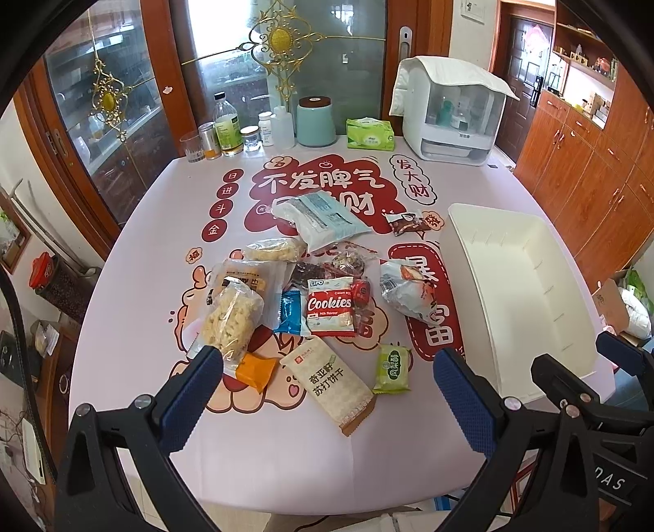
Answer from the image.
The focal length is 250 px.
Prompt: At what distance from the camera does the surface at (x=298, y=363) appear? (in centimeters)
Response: 30 cm

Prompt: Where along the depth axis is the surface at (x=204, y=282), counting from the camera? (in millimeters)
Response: 384 mm

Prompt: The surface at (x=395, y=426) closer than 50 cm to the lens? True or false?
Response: true

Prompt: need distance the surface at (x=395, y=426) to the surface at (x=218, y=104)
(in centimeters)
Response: 78 cm

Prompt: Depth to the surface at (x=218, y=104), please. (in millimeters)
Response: 510 mm

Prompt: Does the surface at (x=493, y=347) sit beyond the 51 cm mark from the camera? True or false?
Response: false

